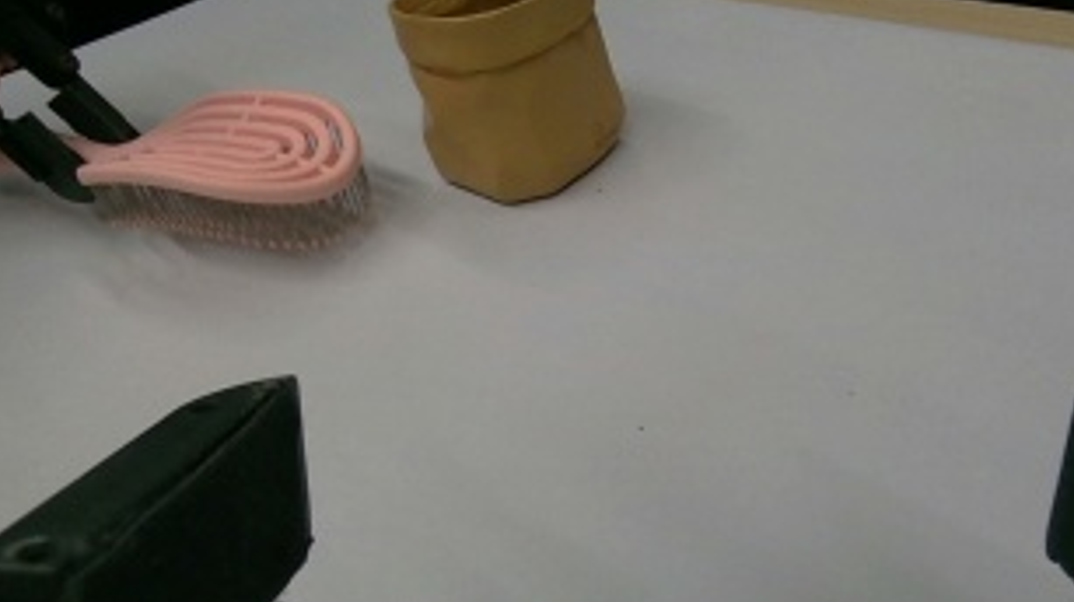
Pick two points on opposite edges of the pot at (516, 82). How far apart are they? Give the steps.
Real size ≈ 7.5 cm
Opposite edges: (424, 102), (607, 53)
Apparent size = √((607 − 424)² + (102 − 53)²) = 189 px
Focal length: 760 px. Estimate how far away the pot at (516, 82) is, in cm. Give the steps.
Depth = focal length × real size ÷ apparent size = 760 × 7.5 ÷ 189 = 30.2 cm
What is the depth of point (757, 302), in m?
0.25
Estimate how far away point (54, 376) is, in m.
0.27
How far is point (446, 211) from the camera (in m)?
0.32
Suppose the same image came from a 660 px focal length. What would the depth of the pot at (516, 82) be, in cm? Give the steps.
Depth = focal length × real size ÷ apparent size = 660 × 7.5 ÷ 189 = 26.2 cm
